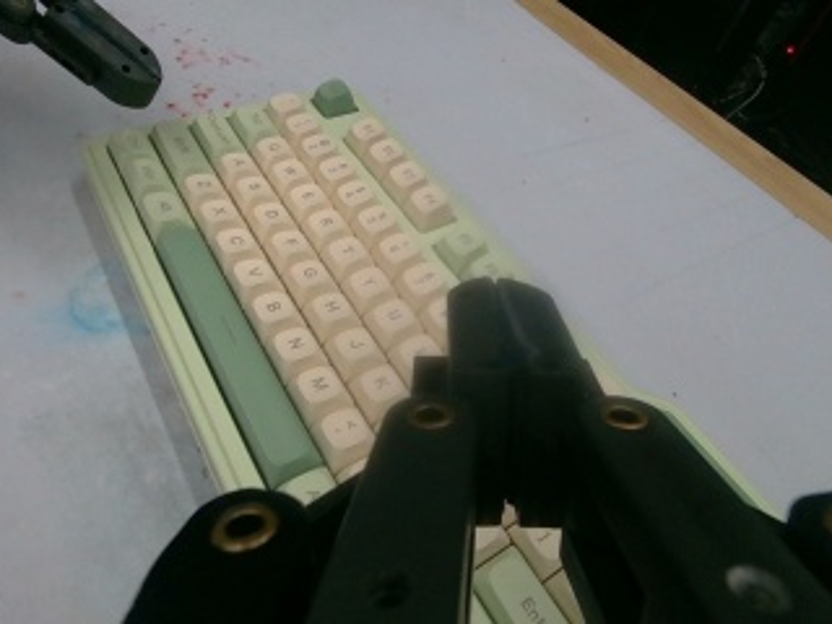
If you swept your gaze across the photo from one side edge to the other, which edge, left or right, should you start from to reach the green spacebar as late as possible?
A) right
B) left
A
Which half of the picture would contain the green spacebar, left or right, after a flip that keeps the top and bottom edges where they are?
A) left
B) right
B
